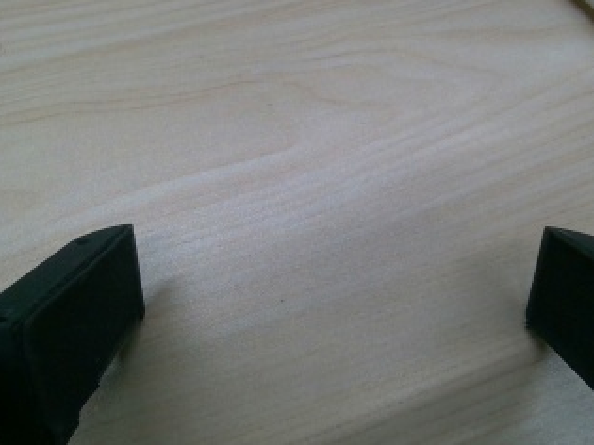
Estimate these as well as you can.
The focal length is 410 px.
Which is closer: the spot at (x=587, y=395), the spot at (x=117, y=89)?
Answer:
Of the two, the spot at (x=587, y=395) and the spot at (x=117, y=89), the one nearest the camera is the spot at (x=587, y=395).
how far the spot at (x=46, y=223) from the spot at (x=587, y=395)
Roughly is fine.
Answer:
Going straight from the spot at (x=46, y=223) to the spot at (x=587, y=395) covers 14cm.
Work out how far the spot at (x=46, y=223) is from the camera's viewpoint. Roughly is fine.
Answer:
The camera's distance to the spot at (x=46, y=223) comes out to 11cm.
Depth reading at the spot at (x=330, y=117)? Roughly is fine.
Answer:
The scene depth at the spot at (x=330, y=117) is 13cm.
At what distance from the camera does the spot at (x=440, y=36) appear? Roughly is fine.
Answer:
The scene depth at the spot at (x=440, y=36) is 14cm.
What's the 3D distance the spot at (x=261, y=140) to the spot at (x=440, y=36)? Roughly is fine.
Answer:
In the real scene, the spot at (x=261, y=140) and the spot at (x=440, y=36) are separated by 7cm, point to point.
